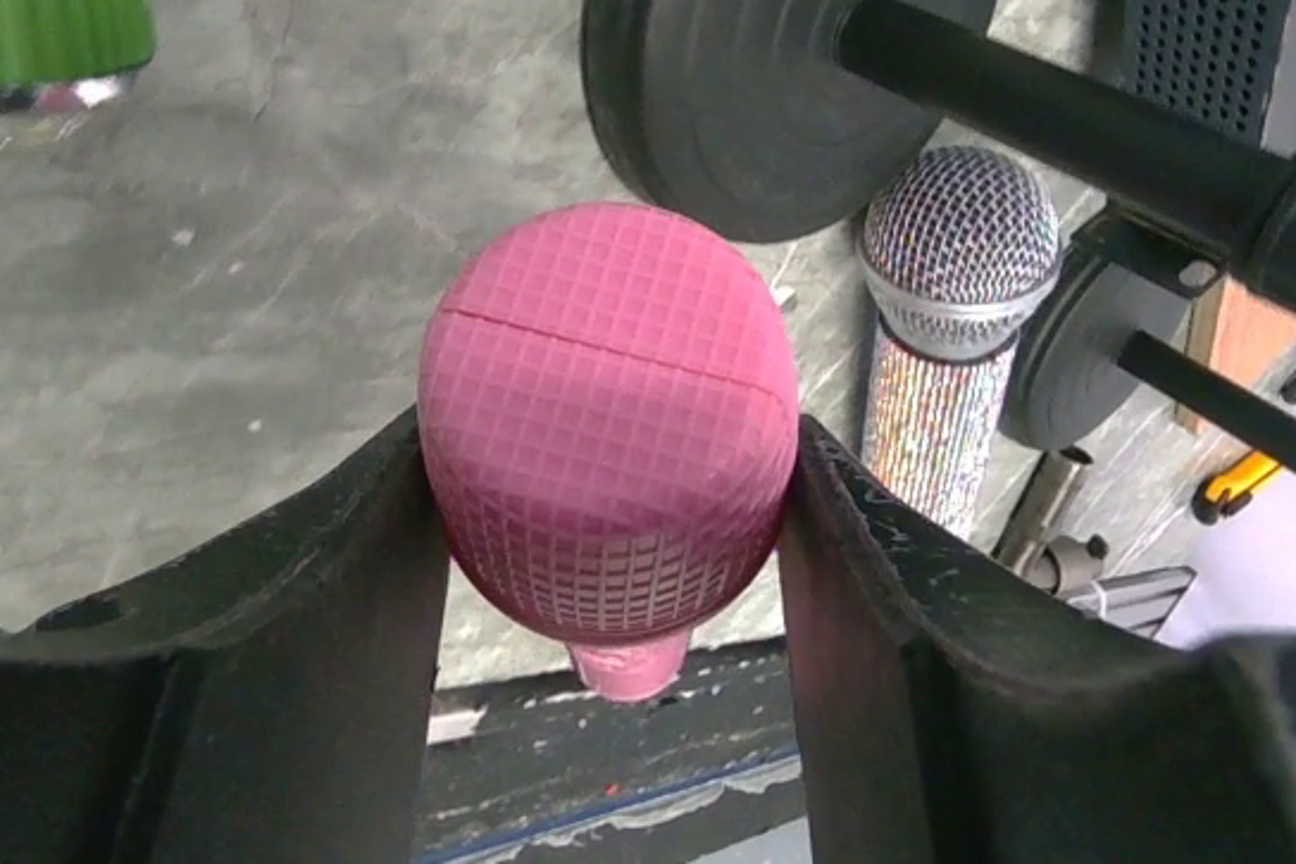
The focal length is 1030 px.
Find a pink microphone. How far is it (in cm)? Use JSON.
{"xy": [608, 360], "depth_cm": 10.3}
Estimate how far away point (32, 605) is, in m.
0.189
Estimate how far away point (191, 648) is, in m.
0.063
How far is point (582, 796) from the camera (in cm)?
35.5
